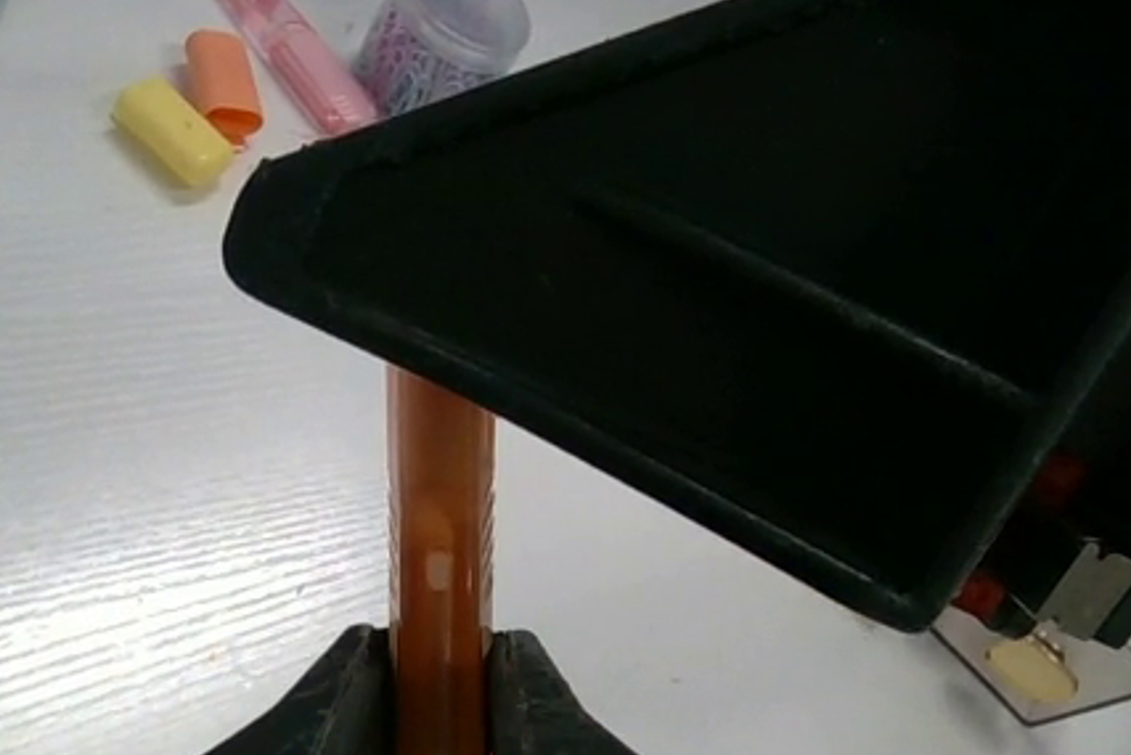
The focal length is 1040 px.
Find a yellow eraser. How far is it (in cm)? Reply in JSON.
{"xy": [152, 109], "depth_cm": 36.2}
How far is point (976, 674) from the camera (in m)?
0.47
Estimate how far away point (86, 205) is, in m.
0.35
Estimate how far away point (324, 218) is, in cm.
10.1
